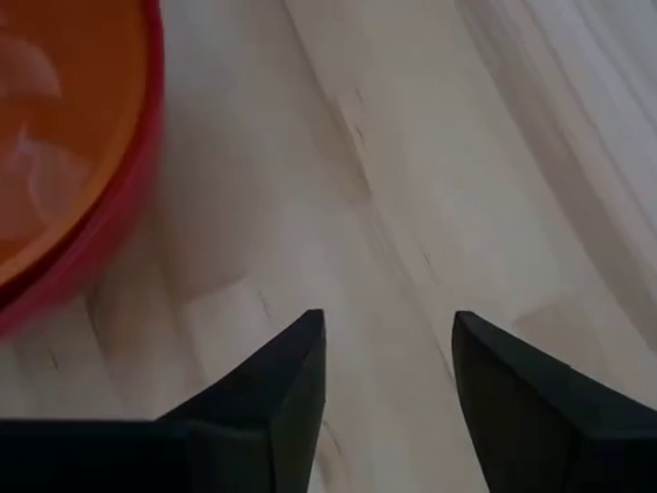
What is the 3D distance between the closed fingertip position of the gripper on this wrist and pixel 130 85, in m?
0.17

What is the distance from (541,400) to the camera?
63 mm

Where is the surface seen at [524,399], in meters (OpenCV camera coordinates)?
(0.031, 0.024, 0.068)

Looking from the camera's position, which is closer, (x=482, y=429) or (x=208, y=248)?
(x=482, y=429)

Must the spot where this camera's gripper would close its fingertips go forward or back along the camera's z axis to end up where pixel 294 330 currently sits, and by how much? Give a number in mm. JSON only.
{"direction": "back", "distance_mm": 20}

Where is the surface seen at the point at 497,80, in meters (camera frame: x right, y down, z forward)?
(0.120, -0.118, 0.309)

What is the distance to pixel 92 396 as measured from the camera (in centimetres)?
25.8

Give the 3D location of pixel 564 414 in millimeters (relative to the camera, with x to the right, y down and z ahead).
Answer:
(32, 23, 59)

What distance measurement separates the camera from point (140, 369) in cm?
26.1

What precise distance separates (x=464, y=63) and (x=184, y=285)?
0.801 feet

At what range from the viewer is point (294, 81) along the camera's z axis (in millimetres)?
309

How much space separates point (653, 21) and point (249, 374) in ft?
1.33

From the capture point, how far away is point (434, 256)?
10.92 inches

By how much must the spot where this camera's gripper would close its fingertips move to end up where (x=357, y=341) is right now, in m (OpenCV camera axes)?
(0.003, 0.038, 0.156)

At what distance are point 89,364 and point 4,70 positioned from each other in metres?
0.17

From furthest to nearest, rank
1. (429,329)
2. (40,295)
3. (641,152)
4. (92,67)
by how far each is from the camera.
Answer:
(641,152) → (429,329) → (92,67) → (40,295)

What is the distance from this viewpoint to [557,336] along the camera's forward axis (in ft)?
0.87

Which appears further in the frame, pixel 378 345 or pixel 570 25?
pixel 570 25

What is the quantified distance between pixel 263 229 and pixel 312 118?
84 mm

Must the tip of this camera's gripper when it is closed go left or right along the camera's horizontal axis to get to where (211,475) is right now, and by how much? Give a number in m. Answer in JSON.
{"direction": "left", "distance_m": 0.025}

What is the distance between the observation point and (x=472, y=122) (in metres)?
0.30

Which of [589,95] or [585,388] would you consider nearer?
[585,388]

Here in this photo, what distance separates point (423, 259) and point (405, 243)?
15 mm

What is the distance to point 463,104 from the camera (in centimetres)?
30.4

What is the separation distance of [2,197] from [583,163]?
349 mm

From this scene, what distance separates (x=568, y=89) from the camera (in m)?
0.31

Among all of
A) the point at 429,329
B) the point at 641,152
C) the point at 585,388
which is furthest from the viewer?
the point at 641,152
